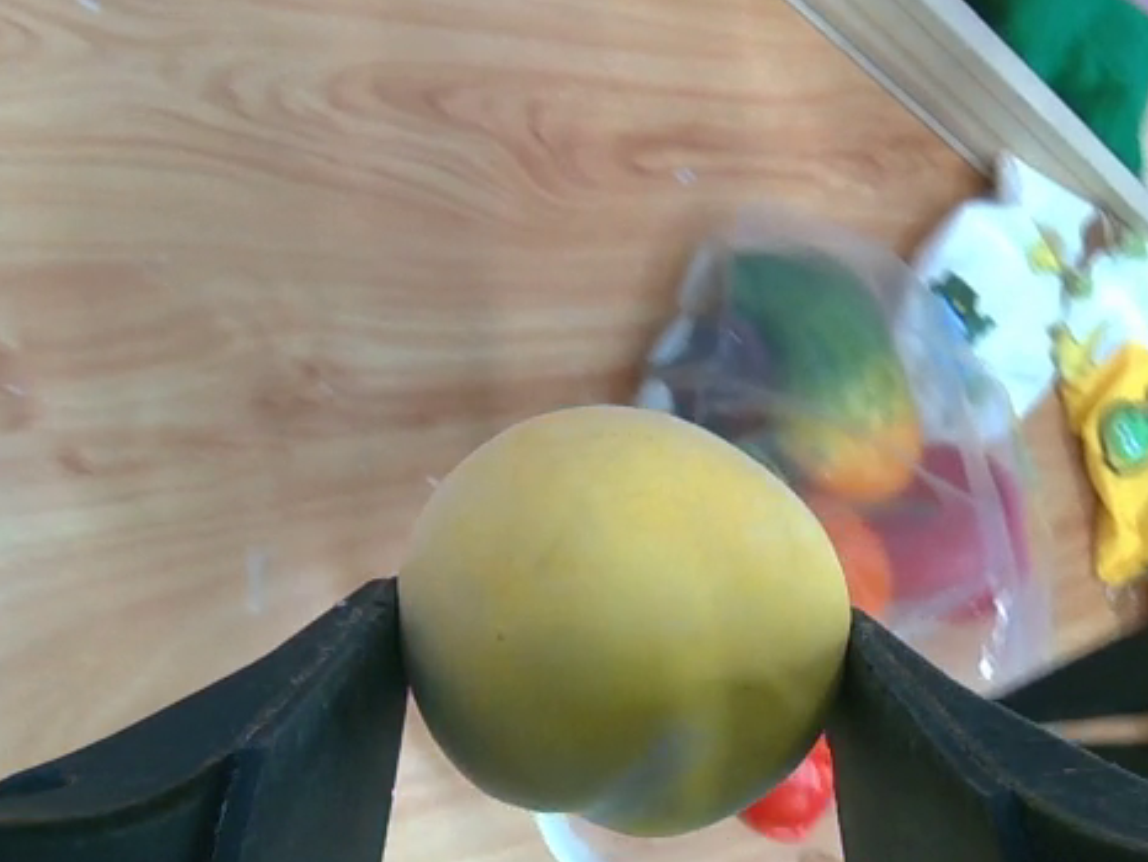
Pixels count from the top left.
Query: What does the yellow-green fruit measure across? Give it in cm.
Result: 6
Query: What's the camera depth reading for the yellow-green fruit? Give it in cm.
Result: 11
